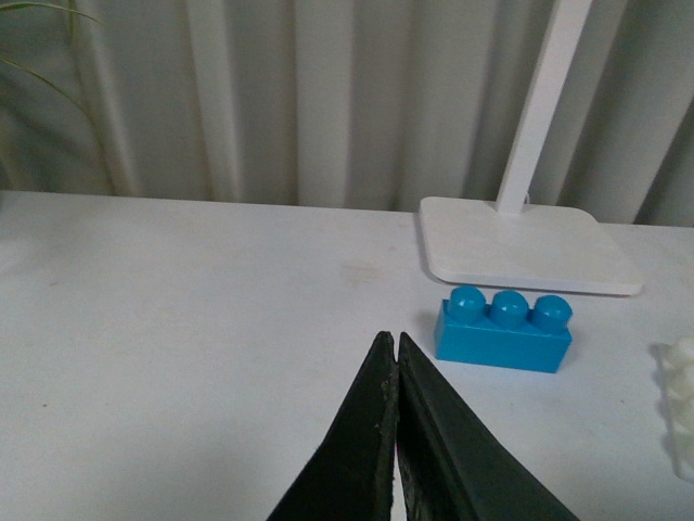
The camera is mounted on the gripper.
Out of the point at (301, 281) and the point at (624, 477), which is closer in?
the point at (624, 477)
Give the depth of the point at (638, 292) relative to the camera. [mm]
439 mm
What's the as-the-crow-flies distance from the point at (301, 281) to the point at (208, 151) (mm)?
270 mm
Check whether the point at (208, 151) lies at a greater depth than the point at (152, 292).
yep
